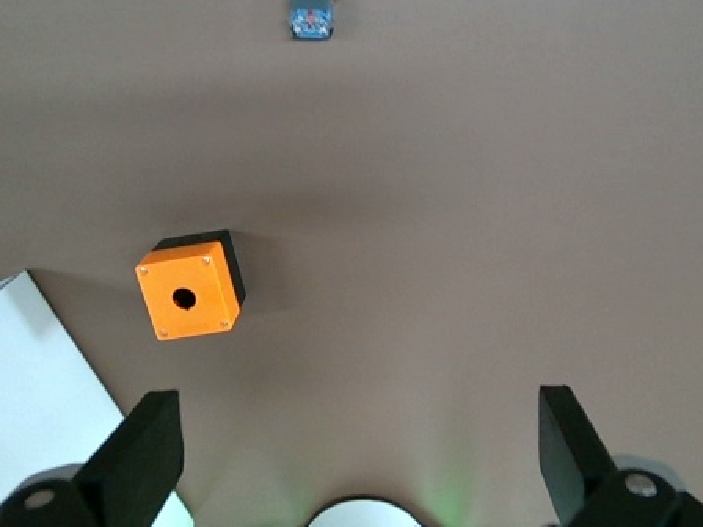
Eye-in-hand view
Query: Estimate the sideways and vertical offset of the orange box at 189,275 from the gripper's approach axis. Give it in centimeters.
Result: 17.6 centimeters left, 7.3 centimeters down.
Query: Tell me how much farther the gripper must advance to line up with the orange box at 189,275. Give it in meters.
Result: 0.377 meters.
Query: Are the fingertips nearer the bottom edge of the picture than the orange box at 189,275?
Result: Yes.
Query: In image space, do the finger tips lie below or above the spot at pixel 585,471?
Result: Above.
